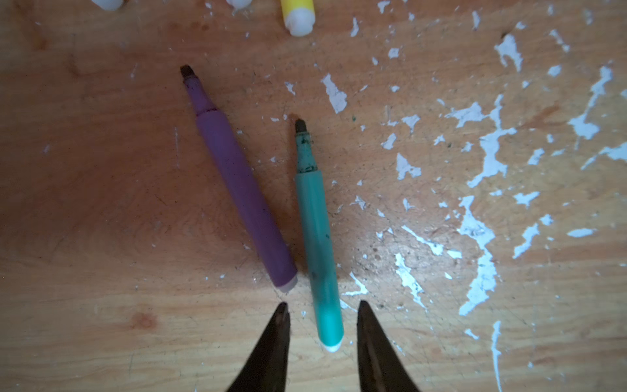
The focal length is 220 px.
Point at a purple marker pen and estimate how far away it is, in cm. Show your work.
Pixel: (212, 123)
Edges: (225, 183), (251, 171)
Size in pixels = √((251 - 225)² + (183 - 171)²) = 29 px
Actual size ≈ 1.4 cm
Depth = focal length · actual size / size in pixels = 220 · 1.4 / 29 = 10.6 cm
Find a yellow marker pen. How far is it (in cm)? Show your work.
Pixel: (299, 14)
Edges: (283, 19), (314, 14)
Size in pixels = √((314 - 283)² + (19 - 14)²) = 31 px
Actual size ≈ 1.6 cm
Depth = focal length · actual size / size in pixels = 220 · 1.6 / 31 = 11.4 cm
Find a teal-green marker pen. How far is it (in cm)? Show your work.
Pixel: (310, 187)
Edges: (303, 237), (330, 233)
Size in pixels = √((330 - 303)² + (237 - 233)²) = 27 px
Actual size ≈ 1.4 cm
Depth = focal length · actual size / size in pixels = 220 · 1.4 / 27 = 11.4 cm
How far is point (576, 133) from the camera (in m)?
0.12
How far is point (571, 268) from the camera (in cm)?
13.5
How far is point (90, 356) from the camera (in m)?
0.14
